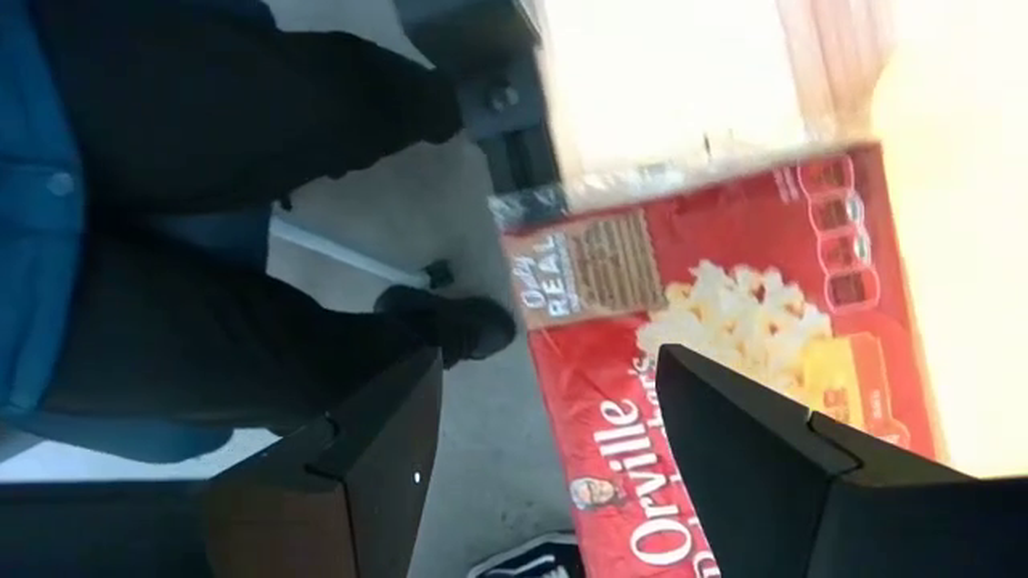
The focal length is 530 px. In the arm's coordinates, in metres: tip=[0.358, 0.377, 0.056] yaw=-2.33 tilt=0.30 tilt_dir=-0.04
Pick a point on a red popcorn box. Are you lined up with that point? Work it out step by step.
Red popcorn box: pixel (725, 336)
Where the gripper would land: (579, 320)
Offset right in the picture ≈ 0.044 m
Offset up in the picture ≈ -0.003 m
Picture right, in the arm's axes = (cos(yaw), sin(yaw)) = (cos(-2.33), sin(-2.33)) = (-0.688, -0.725)
Picture up, in the arm's axes = (-sin(yaw), cos(yaw)) = (0.725, -0.688)
Move = offset right × picture right + offset up × picture up = 0.044 × (-0.688, -0.725) + (-0.003) × (0.725, -0.688) = (-0.032, -0.030) m
Goal = tip + move = (0.358, 0.377) + (-0.032, -0.030) = (0.326, 0.347) m
Length of the move = √((-0.032)² + (-0.030)²) = 0.044 m
Lined up (within 0.02 m)? 0.044 ≥ 0.02, so no
